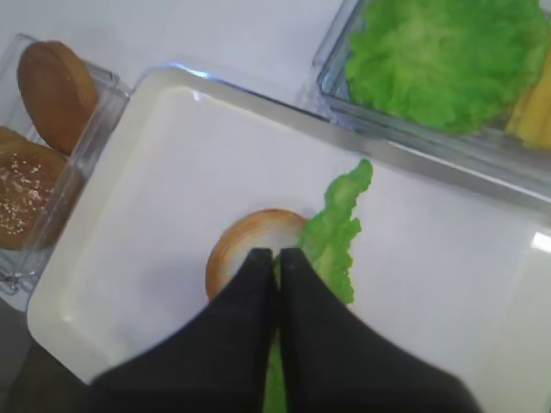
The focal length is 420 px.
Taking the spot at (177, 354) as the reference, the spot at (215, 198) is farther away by 10.7 inches.
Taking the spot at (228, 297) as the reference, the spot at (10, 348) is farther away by 51.6 inches.
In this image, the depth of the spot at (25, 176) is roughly 13.7 inches.
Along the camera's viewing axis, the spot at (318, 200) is 12.0 inches out.
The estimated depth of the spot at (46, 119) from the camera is 14.7 inches.
